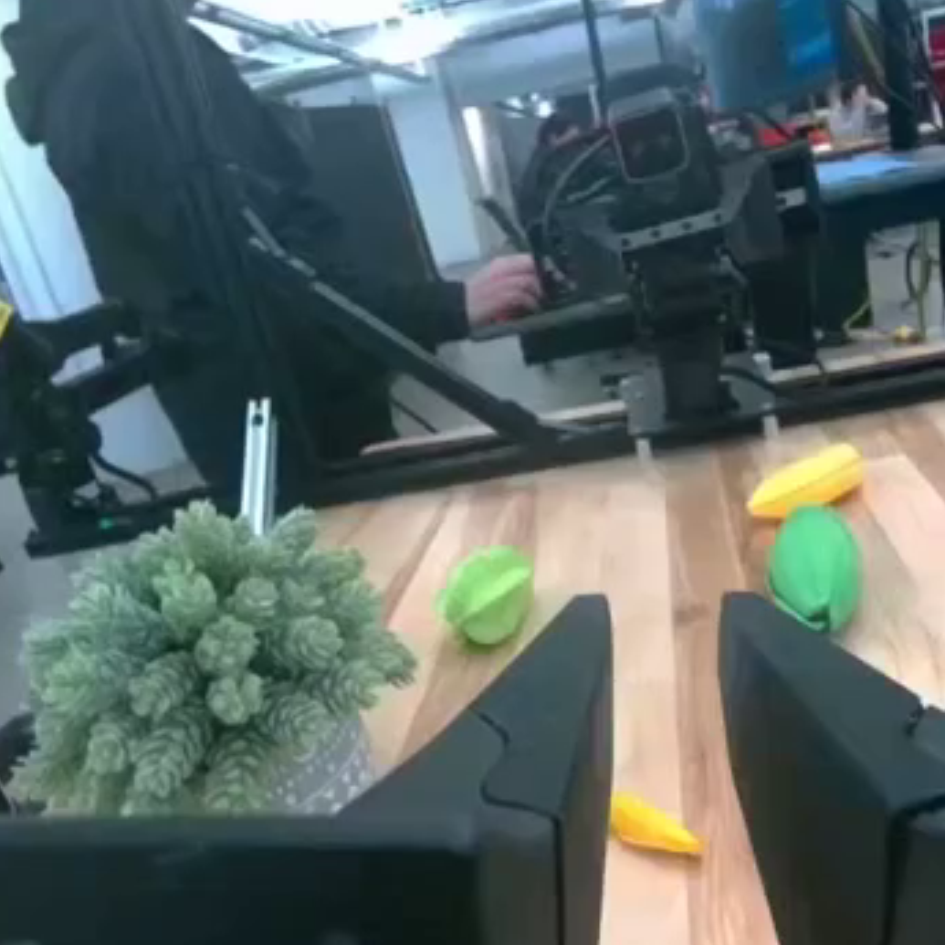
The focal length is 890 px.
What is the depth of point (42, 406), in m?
0.812
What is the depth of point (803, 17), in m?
1.011
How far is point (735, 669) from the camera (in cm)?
9.5
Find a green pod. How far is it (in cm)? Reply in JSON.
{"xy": [812, 568], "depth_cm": 44.3}
